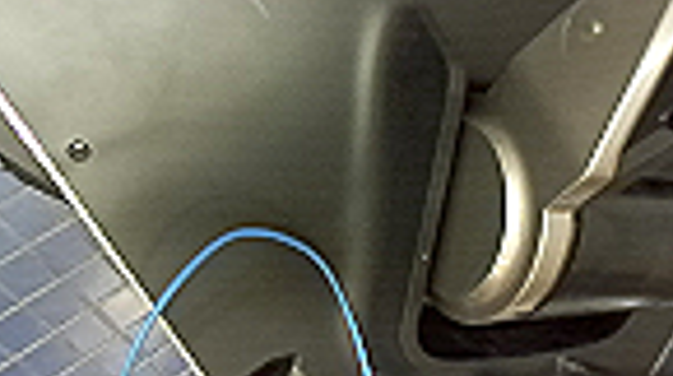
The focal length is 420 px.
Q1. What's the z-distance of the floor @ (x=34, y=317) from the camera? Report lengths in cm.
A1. 49.1 cm

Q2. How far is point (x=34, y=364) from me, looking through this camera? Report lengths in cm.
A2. 50.1 cm

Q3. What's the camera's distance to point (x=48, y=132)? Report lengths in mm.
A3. 192 mm

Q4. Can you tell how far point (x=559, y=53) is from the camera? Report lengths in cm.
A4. 17.6 cm

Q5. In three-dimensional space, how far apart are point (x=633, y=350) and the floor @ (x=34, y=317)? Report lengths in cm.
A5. 63.6 cm

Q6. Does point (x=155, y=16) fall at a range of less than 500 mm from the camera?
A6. yep

